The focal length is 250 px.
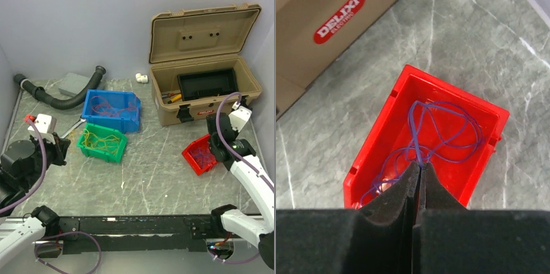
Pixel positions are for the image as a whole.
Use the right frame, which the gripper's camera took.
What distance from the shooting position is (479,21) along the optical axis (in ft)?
1.10

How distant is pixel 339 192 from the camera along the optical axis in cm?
33.6

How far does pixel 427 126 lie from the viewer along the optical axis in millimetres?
325

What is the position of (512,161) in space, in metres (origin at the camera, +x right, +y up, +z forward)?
(0.128, -0.032, 0.311)

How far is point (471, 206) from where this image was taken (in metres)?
0.31

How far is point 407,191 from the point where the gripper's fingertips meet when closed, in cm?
5.4

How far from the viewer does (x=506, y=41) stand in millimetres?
329

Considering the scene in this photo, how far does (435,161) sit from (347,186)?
115 millimetres

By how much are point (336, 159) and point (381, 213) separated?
283 mm

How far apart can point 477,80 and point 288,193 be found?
0.972 ft

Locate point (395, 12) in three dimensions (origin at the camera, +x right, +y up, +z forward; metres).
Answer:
(-0.024, 0.178, 0.353)

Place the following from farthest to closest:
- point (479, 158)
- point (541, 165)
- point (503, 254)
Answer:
point (541, 165), point (479, 158), point (503, 254)

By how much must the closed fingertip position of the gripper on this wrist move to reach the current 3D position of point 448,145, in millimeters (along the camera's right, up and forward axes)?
(41, 7, 165)

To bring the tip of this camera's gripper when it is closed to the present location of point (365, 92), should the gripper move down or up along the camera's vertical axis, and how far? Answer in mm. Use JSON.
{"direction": "up", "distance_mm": 79}

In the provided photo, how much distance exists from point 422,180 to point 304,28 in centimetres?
23.3

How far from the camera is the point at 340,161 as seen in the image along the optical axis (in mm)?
340

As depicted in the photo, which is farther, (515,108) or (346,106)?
(346,106)

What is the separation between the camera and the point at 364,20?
0.33 metres

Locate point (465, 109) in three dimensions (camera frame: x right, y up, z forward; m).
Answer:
(0.061, 0.032, 0.282)

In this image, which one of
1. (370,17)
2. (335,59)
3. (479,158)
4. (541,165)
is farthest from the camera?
(335,59)

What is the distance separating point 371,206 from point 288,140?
1.031 ft

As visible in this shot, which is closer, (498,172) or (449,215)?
(449,215)

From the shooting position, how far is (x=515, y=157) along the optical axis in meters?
0.31

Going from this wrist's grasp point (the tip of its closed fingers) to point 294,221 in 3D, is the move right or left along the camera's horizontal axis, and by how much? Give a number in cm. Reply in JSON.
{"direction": "left", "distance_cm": 2.0}

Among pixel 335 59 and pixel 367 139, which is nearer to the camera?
pixel 367 139

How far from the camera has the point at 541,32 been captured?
32.4 centimetres

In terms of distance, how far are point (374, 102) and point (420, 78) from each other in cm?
10.6
